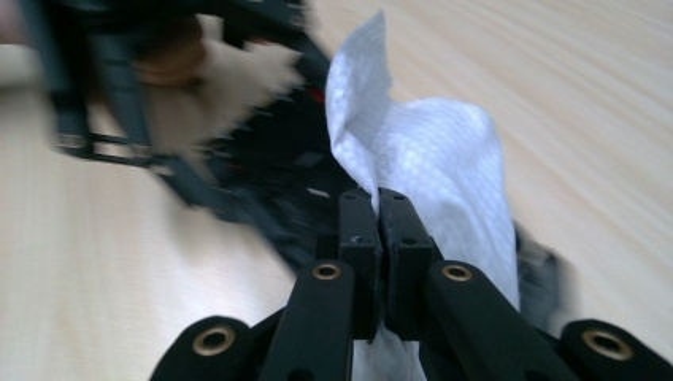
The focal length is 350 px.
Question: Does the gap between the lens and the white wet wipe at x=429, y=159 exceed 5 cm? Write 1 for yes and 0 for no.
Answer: 1

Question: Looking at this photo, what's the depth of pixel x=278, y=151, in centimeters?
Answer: About 13.4 cm.

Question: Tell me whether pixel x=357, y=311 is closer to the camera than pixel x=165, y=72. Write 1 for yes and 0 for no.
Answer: 1

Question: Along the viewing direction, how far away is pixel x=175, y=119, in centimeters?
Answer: About 20.8 cm.

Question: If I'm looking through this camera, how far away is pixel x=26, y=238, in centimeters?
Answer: About 16.7 cm.

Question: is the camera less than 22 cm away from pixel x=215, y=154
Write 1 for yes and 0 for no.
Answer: 1

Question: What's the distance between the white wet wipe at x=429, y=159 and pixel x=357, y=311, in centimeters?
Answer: About 5.5 cm.

